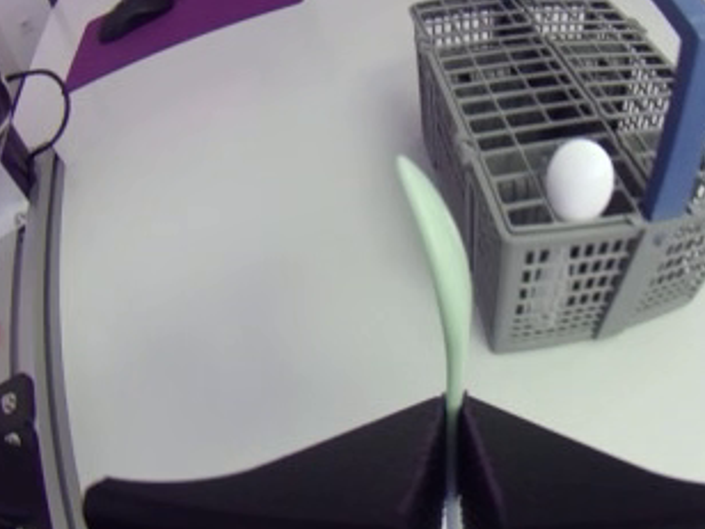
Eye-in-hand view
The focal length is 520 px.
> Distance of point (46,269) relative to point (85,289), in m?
about 0.042 meters
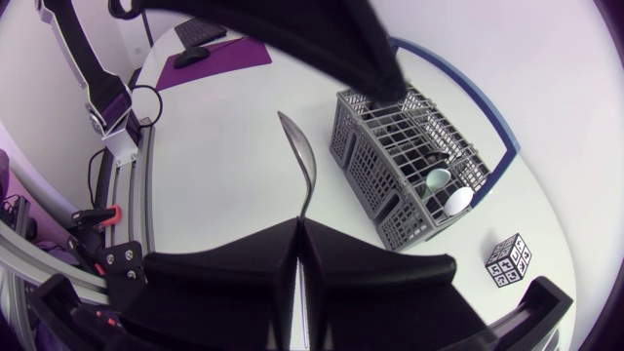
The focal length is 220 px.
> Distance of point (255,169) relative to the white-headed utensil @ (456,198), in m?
about 0.290 meters
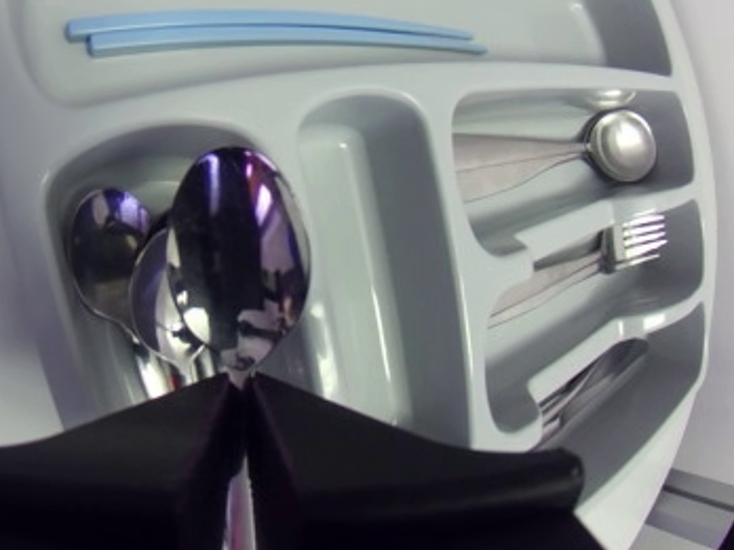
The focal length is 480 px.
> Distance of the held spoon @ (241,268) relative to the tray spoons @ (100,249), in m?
about 0.036 meters
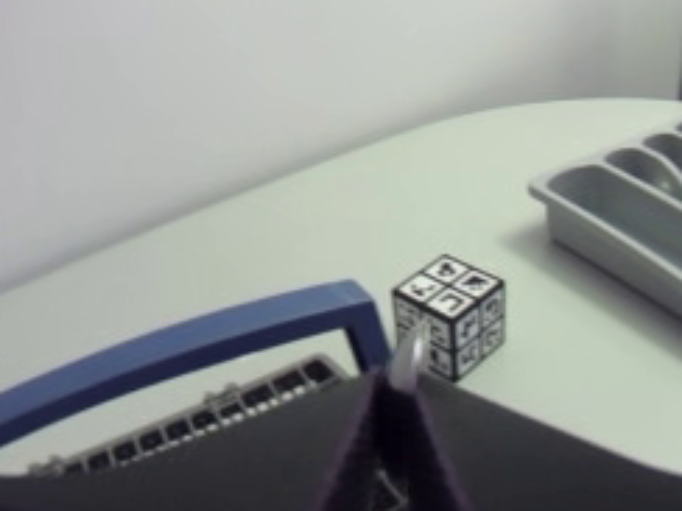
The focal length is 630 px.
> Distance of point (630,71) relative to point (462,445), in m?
about 1.229 meters
